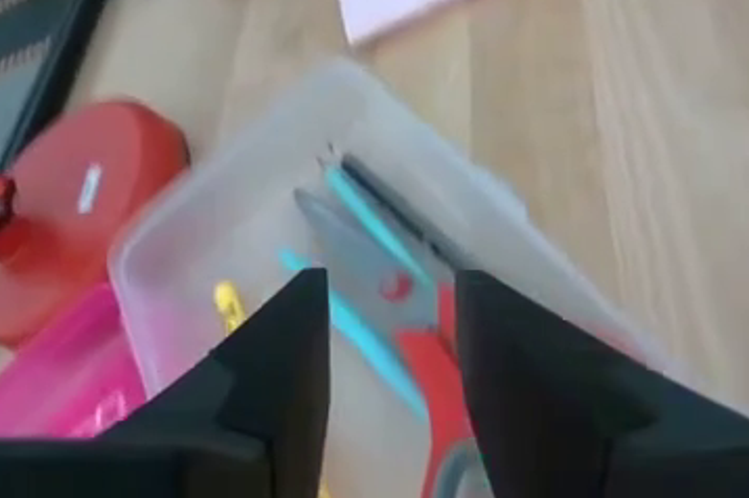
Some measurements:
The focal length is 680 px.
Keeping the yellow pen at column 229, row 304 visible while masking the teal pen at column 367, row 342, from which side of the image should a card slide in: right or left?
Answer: Right.
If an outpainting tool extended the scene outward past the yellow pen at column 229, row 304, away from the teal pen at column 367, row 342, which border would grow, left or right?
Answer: Left.
